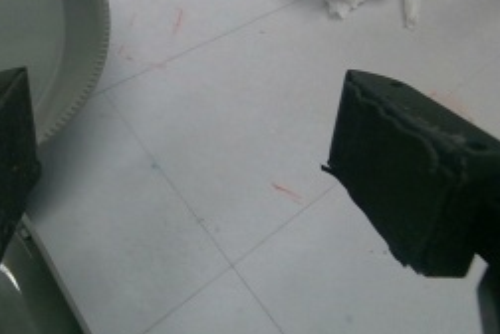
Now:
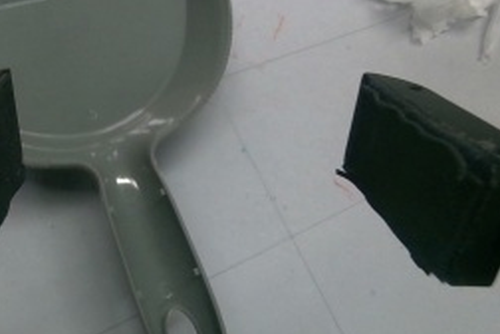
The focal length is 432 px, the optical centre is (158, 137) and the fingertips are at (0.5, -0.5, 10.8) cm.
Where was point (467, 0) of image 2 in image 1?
out of view
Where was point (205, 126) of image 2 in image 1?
[100, 144]
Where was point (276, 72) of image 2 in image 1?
[182, 69]
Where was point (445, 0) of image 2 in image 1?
out of view
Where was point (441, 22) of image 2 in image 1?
out of view
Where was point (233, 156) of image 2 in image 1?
[141, 175]
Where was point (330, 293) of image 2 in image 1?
[295, 331]
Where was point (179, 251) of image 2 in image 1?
[60, 318]
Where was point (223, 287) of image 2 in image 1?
out of view
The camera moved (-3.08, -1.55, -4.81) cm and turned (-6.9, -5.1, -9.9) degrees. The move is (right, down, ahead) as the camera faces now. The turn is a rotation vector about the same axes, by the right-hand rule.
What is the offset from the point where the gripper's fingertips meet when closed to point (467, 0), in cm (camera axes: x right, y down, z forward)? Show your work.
Same point in image 1: out of view, so can't triangulate
Depth by eye ≈ 26.7 cm
Right of the camera ≈ 19.3 cm
Down from the camera ≈ -8.5 cm
From the fingertips = (right, down, depth) − fingertips = (19.3, -8.5, 26.7) − (0.5, -0.5, 10.8) = (18.8, -8.0, 15.9) cm
Would the fingertips close on that exact spot? no
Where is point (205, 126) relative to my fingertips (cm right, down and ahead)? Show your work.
Same point in image 1: (100, 144)
Lens distortion: small
Corrected for the turn = (100, 144) rotated by (6.9, 5.1, 9.9) degrees = (143, 85)
Disparity in x = 143 − 205 = -62 px
Pixels from centre = 143 − 158 = -15 px
Depth = (focal length × move right − pixels from centre × move ahead) / disparity = (432 × (-3.08) − (-15) × (-4.81)) / (-62) = (-1330.56 − 72.15) / (-62) = -1402.71 / (-62) = 22.6 cm
Right of the camera = (x − centre x) × depth / focal length = (205 − 158) × 22.6 / 432 = 2.5 cm
Down from the camera = (y − centre y) × depth / focal length = (126 − 137) × 22.6 / 432 = -0.6 cm
From the fingertips = (right, down, depth) − fingertips = (2.5, -0.6, 22.6) − (0.5, -0.5, 10.8) = (2.0, -0.1, 11.8) cm
Would the fingertips close on that exact spot? no
